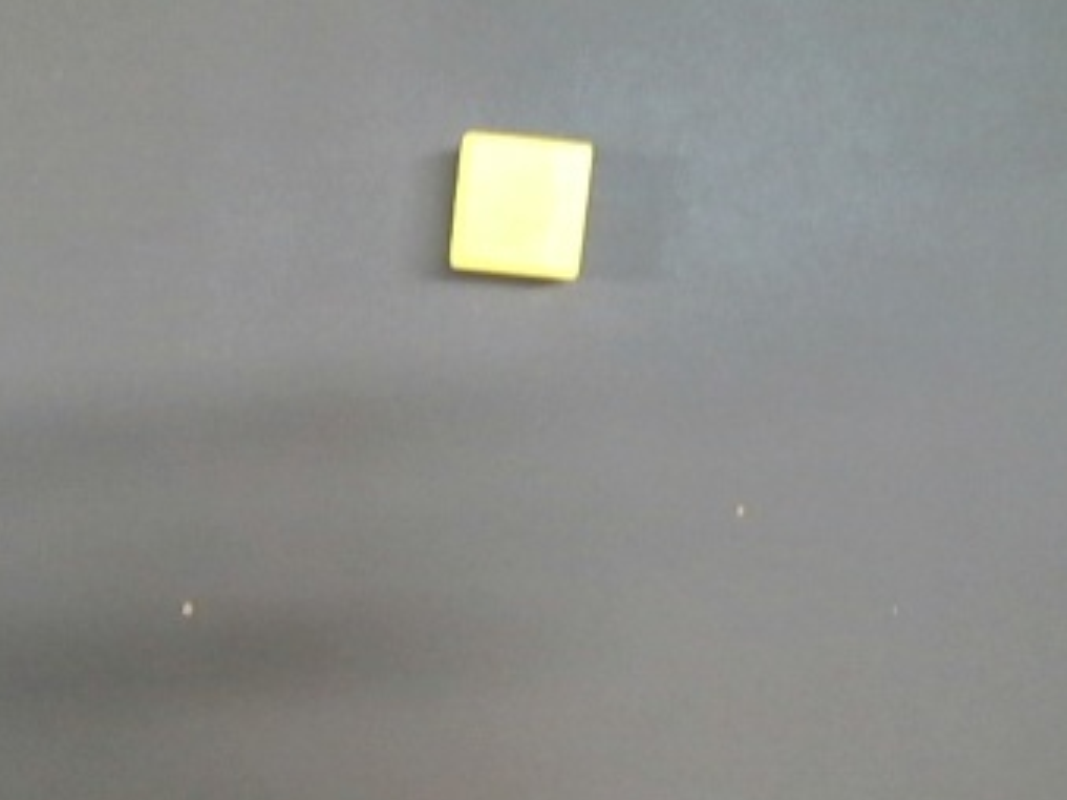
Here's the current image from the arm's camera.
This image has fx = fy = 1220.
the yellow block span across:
4.7 cm.
